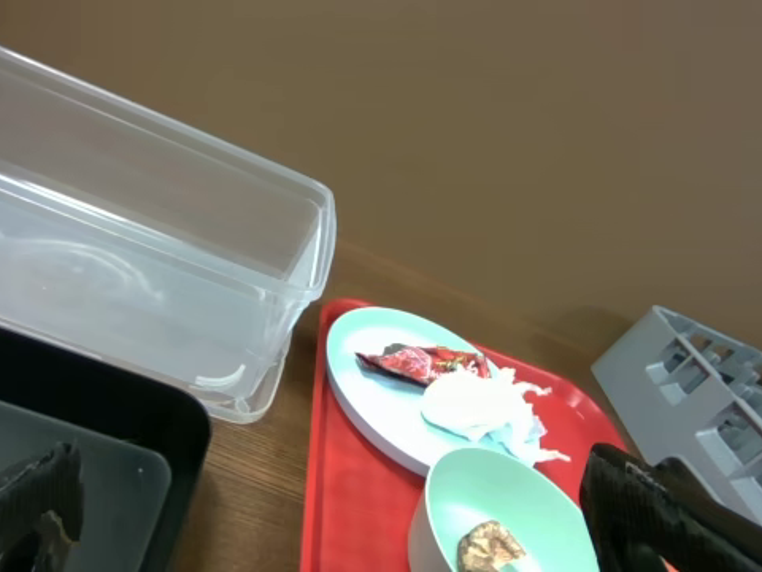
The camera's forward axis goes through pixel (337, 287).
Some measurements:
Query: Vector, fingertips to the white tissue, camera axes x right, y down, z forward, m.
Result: (0.115, 0.064, 0.331)
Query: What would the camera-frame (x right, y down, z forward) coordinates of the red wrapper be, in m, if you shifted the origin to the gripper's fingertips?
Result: (0.070, 0.031, 0.340)
